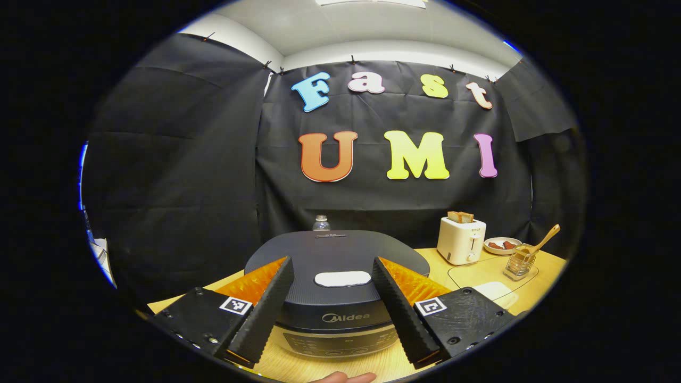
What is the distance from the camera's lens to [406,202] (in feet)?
2.61

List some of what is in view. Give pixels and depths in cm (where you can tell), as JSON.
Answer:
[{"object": "light wooden table", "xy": [479, 268]}, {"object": "dark round rice cooker", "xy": [335, 266], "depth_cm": 17.7}]

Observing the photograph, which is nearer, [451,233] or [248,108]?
[451,233]

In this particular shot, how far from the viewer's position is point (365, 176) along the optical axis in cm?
83.5

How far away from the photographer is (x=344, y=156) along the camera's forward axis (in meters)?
0.85

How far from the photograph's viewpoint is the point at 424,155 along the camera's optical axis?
807 millimetres

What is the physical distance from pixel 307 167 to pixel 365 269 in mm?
768

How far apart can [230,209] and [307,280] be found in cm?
76.8

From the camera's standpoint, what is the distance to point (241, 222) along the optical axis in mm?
761

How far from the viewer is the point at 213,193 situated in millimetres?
639

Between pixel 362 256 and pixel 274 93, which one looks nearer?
pixel 362 256

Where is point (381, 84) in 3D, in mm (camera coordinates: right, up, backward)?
(266, 778, -853)

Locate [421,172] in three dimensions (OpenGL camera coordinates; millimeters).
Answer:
(423, 115, -803)

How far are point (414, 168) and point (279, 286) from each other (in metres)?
0.85

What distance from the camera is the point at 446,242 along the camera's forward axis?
51.7cm

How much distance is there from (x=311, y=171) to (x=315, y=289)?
2.545 ft

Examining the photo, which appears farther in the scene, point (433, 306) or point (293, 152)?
point (293, 152)

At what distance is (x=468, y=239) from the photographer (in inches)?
15.67
